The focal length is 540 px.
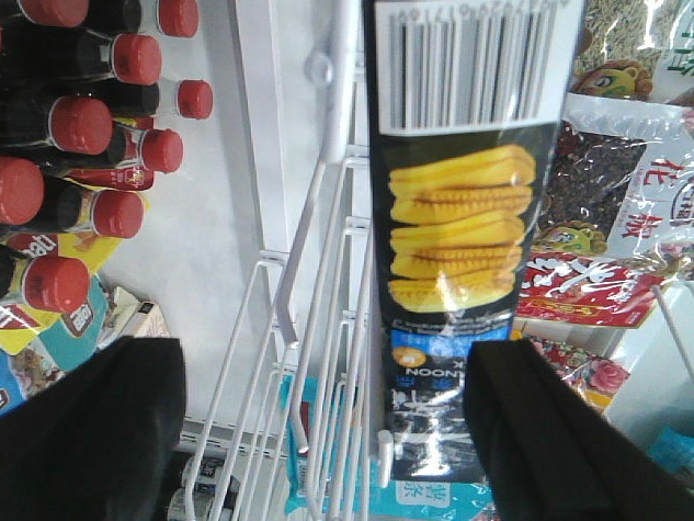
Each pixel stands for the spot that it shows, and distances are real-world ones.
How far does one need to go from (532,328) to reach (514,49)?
1.972 ft

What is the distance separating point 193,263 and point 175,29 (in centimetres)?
35.5

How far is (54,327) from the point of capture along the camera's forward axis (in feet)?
1.802

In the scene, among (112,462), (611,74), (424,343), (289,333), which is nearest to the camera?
(112,462)

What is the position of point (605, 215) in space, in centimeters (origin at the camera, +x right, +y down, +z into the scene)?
(19.0, -3.3, 40.6)

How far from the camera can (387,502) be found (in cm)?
76.9

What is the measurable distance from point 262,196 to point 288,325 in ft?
1.088

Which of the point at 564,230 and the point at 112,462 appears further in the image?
the point at 564,230

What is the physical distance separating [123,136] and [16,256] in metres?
0.132

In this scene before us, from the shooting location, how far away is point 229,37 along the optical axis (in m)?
0.456

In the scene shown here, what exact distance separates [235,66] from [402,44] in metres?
0.417

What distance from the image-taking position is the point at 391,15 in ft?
0.296

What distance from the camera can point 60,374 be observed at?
52.8cm

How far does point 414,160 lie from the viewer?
0.109 metres

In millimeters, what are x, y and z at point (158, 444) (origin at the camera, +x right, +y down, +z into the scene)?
(-34, 33, 98)

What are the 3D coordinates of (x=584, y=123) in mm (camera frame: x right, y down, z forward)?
(160, -92, 368)

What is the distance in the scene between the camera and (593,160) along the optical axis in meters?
0.380

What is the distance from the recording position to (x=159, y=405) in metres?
0.098

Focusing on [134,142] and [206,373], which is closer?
[134,142]

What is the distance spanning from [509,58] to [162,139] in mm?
333

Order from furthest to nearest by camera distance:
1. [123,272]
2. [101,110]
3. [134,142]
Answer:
[123,272] > [134,142] > [101,110]

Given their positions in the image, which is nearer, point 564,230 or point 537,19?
point 537,19

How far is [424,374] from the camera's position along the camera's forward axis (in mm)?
160
